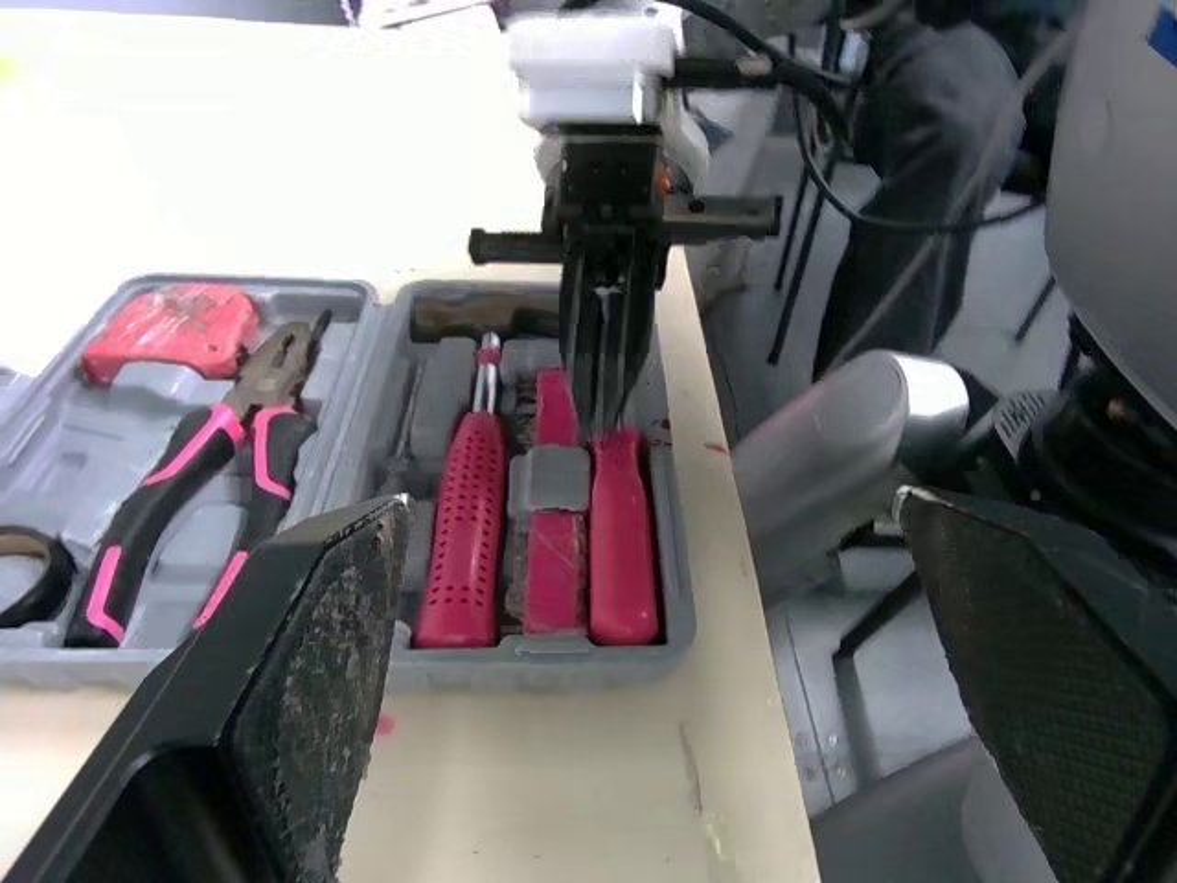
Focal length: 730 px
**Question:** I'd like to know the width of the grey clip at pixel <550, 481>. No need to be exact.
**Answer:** 27 mm.

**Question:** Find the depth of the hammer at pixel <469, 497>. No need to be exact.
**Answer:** 242 mm.

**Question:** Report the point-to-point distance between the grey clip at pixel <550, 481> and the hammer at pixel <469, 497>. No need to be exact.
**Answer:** 28 mm.

